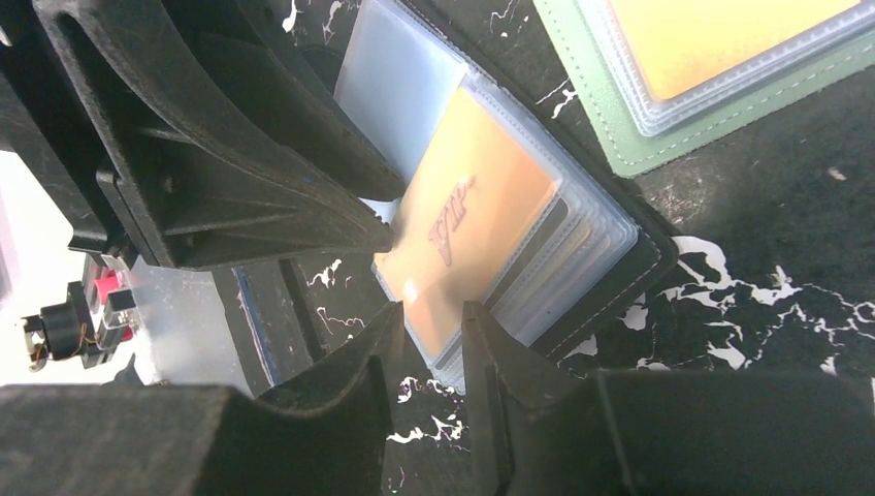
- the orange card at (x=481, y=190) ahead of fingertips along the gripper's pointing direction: 0.026 m
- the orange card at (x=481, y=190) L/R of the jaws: right
